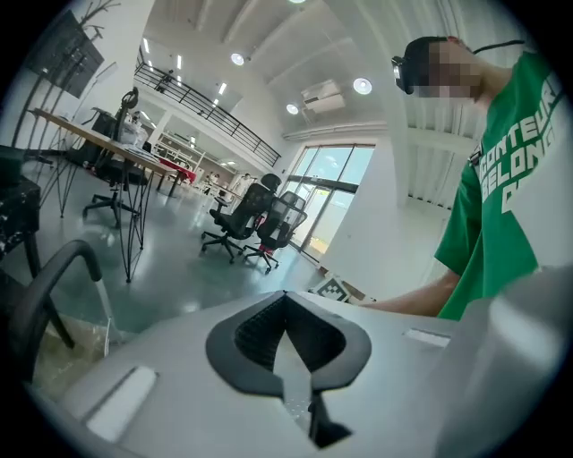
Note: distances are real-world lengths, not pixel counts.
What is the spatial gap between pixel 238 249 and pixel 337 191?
364.3 cm

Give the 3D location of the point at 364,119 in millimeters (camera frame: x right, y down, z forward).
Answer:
(2615, -3541, 3429)

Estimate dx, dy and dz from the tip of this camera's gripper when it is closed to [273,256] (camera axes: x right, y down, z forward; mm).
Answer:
(-259, 565, 2592)

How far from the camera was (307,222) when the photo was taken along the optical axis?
473.2 cm

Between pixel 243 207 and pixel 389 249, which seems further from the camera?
pixel 389 249

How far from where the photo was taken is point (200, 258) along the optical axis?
1.300 m

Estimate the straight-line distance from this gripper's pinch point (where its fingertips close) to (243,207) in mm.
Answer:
1476

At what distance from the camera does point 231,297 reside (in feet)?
3.366

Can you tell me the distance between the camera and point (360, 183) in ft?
11.291

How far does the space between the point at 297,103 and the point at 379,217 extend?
5.554 metres

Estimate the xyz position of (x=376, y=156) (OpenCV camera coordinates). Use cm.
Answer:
(261.5, -199.7, 324.7)

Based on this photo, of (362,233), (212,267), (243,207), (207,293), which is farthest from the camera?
(362,233)

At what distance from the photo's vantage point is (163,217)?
5.107ft

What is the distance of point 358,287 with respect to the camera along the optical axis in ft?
8.973

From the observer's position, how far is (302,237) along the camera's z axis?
15.323 ft

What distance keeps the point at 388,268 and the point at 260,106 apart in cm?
773.6

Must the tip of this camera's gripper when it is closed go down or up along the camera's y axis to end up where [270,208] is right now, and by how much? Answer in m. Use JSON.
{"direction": "up", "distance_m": 0.276}

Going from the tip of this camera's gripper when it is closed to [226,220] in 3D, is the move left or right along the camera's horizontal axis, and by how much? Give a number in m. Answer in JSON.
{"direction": "left", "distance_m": 0.682}

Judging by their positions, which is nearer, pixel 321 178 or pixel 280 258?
pixel 280 258

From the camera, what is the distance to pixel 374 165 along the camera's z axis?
127.45 inches

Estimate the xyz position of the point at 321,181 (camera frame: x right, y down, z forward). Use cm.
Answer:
(131.5, -164.3, 474.0)

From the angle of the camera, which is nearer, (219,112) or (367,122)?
(367,122)

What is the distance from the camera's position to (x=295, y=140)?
6347 mm

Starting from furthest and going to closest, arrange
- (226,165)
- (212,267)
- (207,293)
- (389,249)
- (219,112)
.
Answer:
(226,165) > (219,112) > (389,249) > (212,267) > (207,293)

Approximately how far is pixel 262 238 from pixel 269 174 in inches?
32.69

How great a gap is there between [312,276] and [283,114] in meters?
7.265

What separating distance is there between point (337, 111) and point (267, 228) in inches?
214.49
